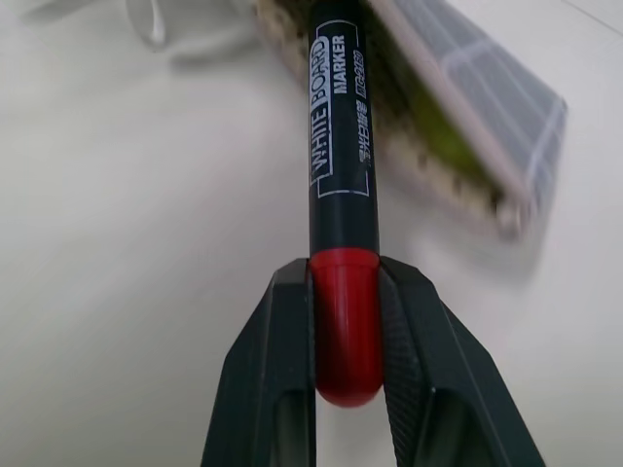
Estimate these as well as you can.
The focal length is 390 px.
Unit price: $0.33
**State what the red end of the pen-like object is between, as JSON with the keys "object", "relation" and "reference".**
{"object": "red end of the marker", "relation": "between", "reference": "two dark gripper fingers"}

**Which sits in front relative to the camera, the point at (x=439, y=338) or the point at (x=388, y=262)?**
point at (x=439, y=338)

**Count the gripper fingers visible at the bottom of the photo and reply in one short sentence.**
There are two gripper fingers visible.

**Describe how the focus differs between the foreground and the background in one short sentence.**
The foreground is fairly sharp, while the background is blurry.

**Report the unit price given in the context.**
$0.33

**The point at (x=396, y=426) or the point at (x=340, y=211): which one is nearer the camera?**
point at (x=396, y=426)

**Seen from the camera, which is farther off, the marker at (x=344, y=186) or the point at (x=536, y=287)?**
point at (x=536, y=287)

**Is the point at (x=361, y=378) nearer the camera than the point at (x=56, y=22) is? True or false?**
True.

